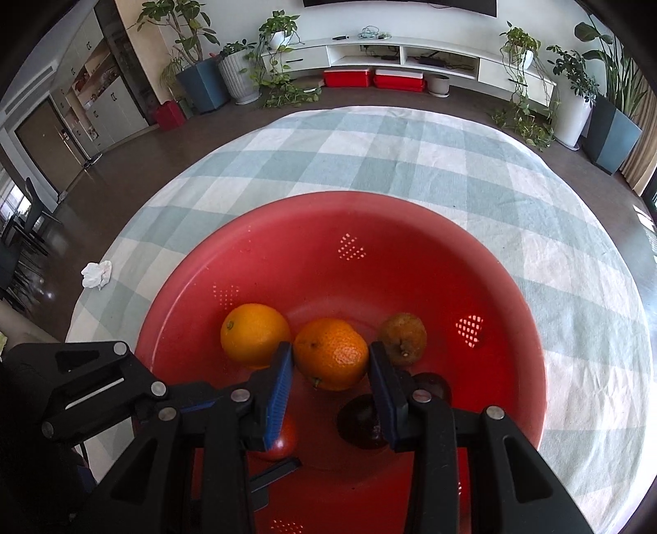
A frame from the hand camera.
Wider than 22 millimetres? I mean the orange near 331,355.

yes

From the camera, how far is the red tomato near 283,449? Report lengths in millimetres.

About 104 millimetres from the camera.

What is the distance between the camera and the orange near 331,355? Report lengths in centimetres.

That's 10.5 centimetres.

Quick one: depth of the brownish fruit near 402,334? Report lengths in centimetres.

Its depth is about 12.4 centimetres.

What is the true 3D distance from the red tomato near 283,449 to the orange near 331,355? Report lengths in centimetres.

Straight line: 5.6 centimetres.

